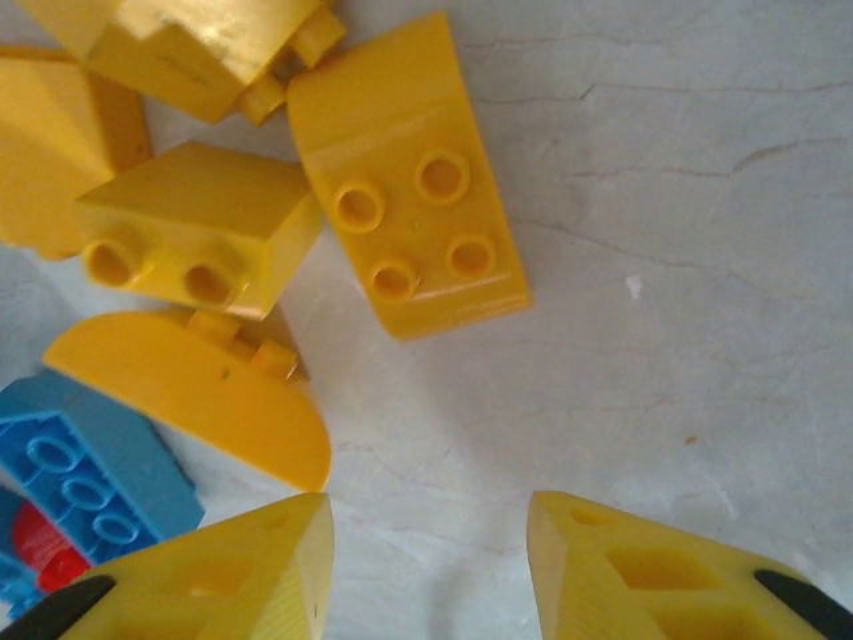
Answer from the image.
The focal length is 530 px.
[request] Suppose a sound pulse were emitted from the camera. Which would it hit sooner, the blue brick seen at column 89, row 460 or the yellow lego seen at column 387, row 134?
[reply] the yellow lego
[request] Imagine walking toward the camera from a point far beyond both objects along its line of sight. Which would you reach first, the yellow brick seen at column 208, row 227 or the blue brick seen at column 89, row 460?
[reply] the blue brick
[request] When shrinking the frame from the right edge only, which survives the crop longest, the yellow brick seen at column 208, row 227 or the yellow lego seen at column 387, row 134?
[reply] the yellow brick
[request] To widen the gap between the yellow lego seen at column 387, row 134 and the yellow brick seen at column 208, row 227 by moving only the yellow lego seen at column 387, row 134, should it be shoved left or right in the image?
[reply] right
